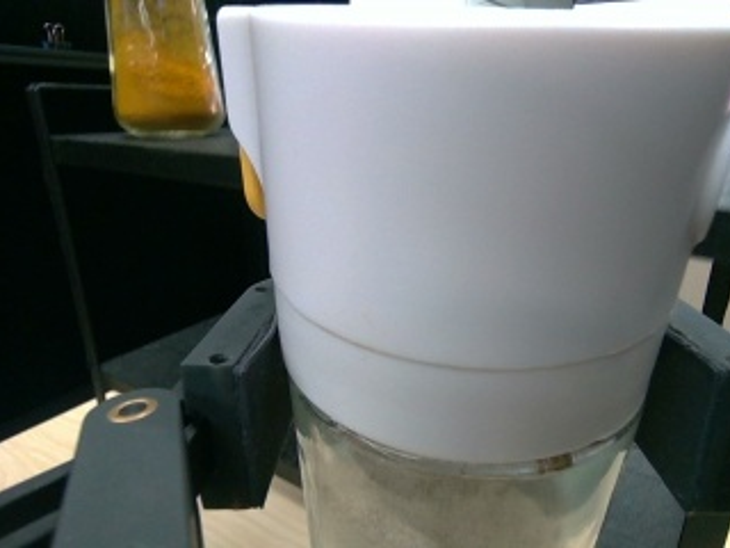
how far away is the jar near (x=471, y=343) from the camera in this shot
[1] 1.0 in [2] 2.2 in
[2] 2.2 in
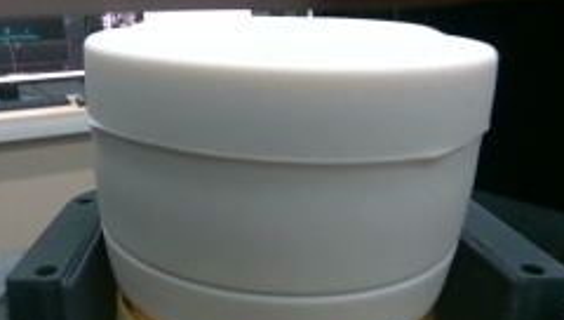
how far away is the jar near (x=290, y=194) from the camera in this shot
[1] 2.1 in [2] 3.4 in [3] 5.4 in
[1] 2.1 in
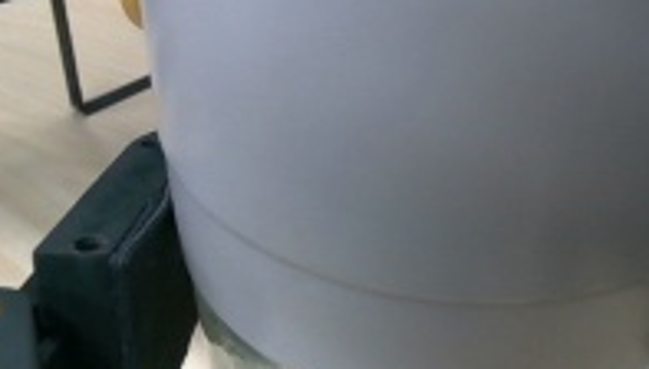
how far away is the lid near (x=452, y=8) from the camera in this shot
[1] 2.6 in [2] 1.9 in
[2] 1.9 in
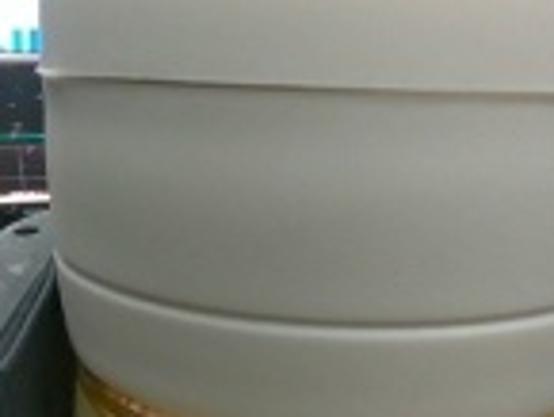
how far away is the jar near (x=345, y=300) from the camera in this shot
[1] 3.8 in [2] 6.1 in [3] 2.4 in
[3] 2.4 in
